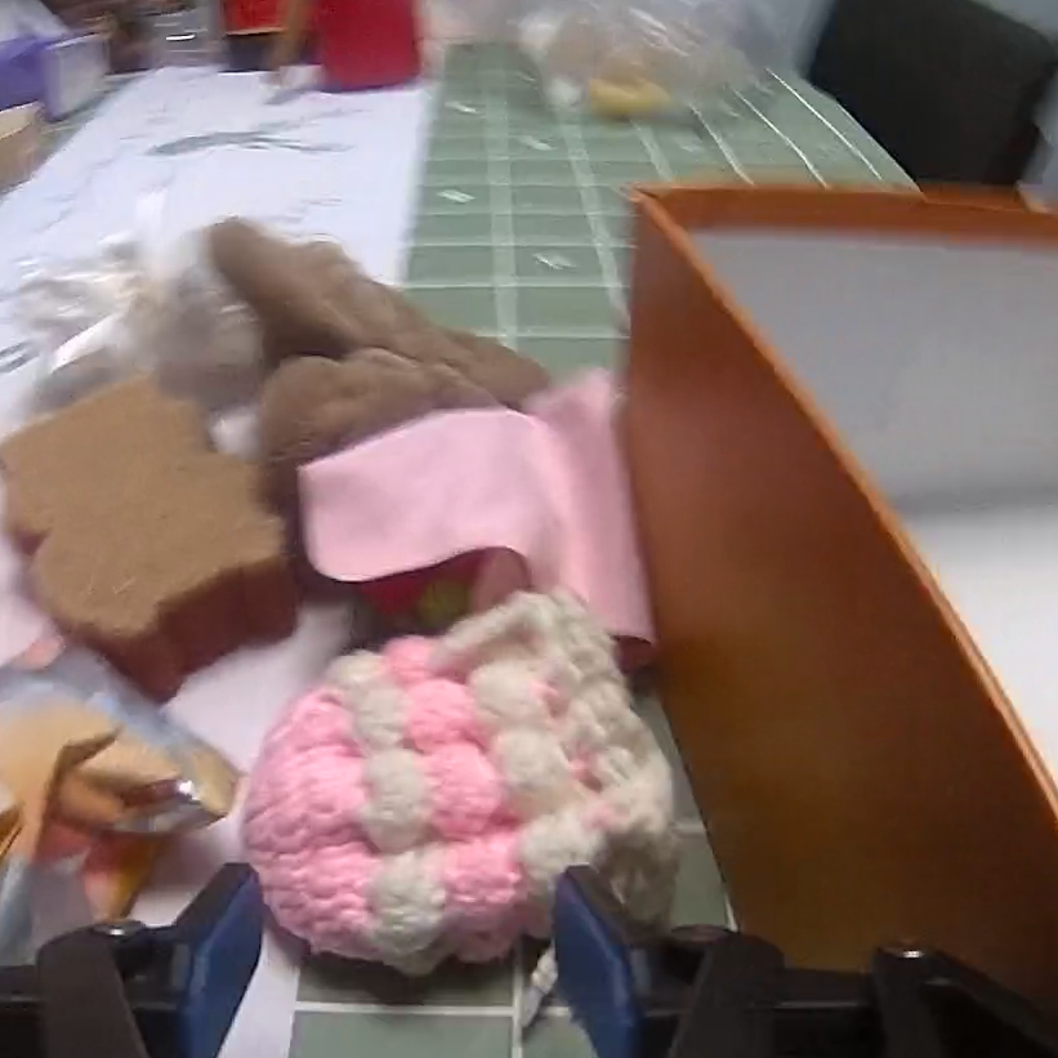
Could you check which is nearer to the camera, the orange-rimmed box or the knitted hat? I'd say the knitted hat.
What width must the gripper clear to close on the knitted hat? I'd estimate 8.9 cm.
